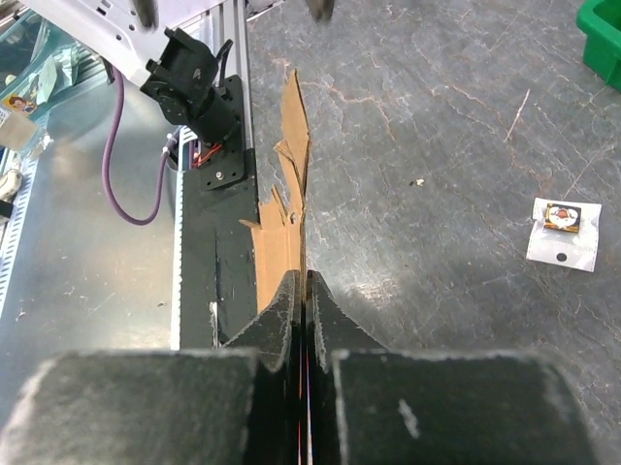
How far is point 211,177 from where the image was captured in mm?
523

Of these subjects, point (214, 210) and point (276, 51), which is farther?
point (276, 51)

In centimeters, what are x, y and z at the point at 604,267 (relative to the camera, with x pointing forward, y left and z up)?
(31.9, -25.1, -3.0)

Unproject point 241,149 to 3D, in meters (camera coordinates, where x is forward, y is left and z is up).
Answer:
(0.520, 0.093, 0.115)

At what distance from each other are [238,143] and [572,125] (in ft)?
1.287

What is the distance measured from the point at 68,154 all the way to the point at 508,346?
0.768 metres

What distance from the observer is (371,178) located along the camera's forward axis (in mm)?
439

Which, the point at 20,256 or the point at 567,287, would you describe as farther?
the point at 20,256

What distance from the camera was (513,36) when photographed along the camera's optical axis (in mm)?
438

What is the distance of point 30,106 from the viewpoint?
0.774 metres

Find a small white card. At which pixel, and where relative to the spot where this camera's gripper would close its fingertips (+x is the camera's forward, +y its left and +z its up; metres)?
(561, 232), offset (0.185, -0.227, 0.018)

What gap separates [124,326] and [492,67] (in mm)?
554

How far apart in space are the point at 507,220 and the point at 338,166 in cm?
19.8

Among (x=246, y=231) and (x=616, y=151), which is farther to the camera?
(x=246, y=231)

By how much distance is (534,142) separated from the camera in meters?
0.382

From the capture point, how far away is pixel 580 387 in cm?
29.5

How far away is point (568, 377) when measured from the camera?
0.987ft

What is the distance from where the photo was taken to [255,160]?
52.0 centimetres
